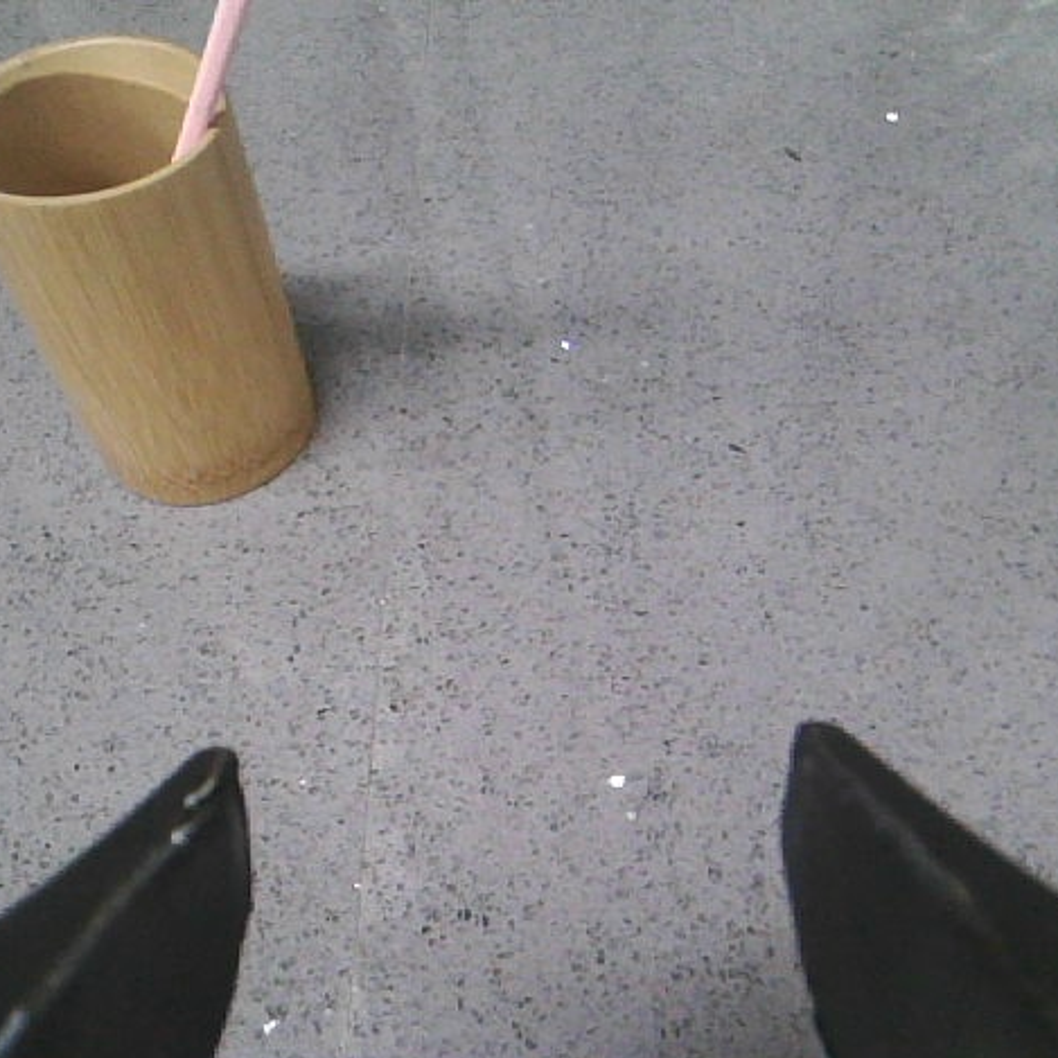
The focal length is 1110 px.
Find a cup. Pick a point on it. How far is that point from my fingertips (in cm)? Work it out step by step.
Where the fingertips would meet: at (535, 820), depth ≈ 11.7 cm
Cup: at (131, 253), depth ≈ 29.7 cm
Ahead = object depth - fingertip depth = 29.7 - 11.7 = 18.0 cm
Right of the fingertips ≈ -10.3 cm
Down from the fingertips ≈ -10.1 cm
Distance = √(ahead² + right² + down²) = √(18.0² + (-10.3)² + (-10.1)²) = 23.1 cm
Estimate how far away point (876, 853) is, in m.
0.09
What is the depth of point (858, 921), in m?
0.10
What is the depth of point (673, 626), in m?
0.35
